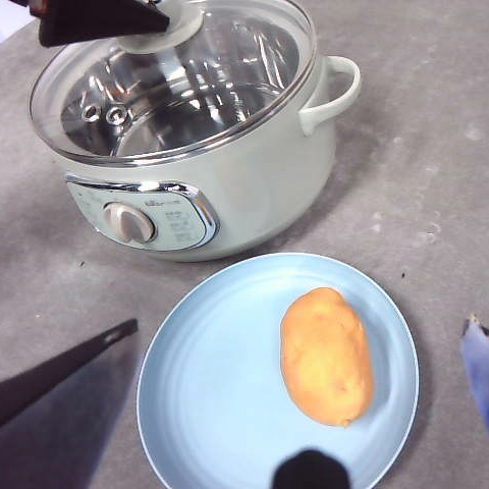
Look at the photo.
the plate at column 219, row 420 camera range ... 13in.
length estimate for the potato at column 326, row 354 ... 4in.
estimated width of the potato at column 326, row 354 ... 2in.
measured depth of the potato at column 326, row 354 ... 11in.
